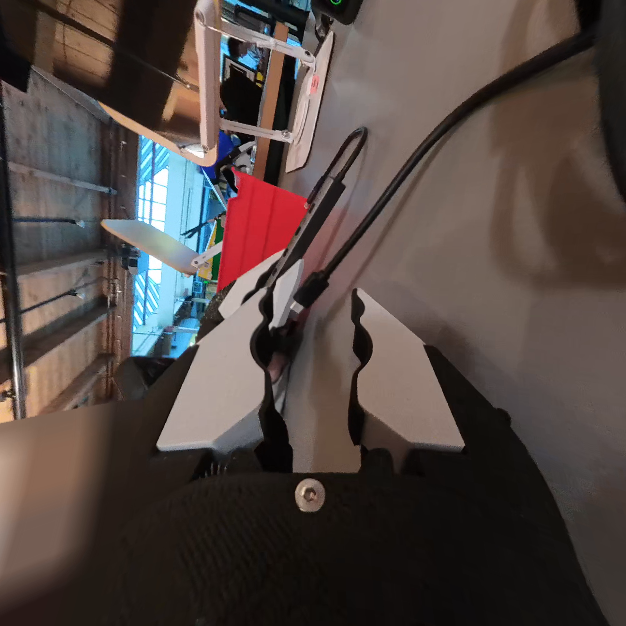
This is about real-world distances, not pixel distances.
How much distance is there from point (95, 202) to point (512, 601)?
6784mm

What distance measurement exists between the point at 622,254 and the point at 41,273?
5168 millimetres

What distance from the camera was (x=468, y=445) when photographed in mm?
62

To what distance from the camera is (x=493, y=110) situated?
10.4 centimetres

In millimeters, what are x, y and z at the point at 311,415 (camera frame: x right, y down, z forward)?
(-1, 97, 248)

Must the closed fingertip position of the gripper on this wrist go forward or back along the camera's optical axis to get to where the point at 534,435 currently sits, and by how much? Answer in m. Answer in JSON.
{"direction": "back", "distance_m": 0.077}

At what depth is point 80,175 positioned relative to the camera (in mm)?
4436

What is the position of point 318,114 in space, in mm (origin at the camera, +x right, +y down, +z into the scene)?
(8, -287, 379)

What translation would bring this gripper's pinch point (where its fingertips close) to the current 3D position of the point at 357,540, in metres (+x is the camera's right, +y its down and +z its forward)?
(0.008, 0.052, -0.109)

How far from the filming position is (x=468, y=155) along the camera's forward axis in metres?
0.113

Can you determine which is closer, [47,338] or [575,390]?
[575,390]

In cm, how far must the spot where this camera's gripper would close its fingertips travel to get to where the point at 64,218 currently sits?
584.0

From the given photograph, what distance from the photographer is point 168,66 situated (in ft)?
1.317

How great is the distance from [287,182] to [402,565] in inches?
24.97

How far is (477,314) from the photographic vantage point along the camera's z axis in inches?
3.88

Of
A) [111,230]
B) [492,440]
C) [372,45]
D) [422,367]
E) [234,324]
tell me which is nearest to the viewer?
[492,440]

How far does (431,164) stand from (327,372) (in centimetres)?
16.4

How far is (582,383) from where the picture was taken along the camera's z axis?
0.068m

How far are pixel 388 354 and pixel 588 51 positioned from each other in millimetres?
106

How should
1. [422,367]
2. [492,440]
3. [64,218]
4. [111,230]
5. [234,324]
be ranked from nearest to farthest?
[492,440], [422,367], [234,324], [111,230], [64,218]

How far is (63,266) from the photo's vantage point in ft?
13.114

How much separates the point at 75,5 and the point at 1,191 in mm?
3641

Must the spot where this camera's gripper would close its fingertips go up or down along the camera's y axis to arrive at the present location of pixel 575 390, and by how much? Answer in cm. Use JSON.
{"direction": "down", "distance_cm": 3.4}

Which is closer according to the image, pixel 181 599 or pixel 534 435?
pixel 181 599

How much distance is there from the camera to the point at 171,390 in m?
0.077

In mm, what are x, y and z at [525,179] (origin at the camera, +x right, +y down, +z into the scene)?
(72, -45, 89)

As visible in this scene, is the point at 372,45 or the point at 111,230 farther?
the point at 111,230
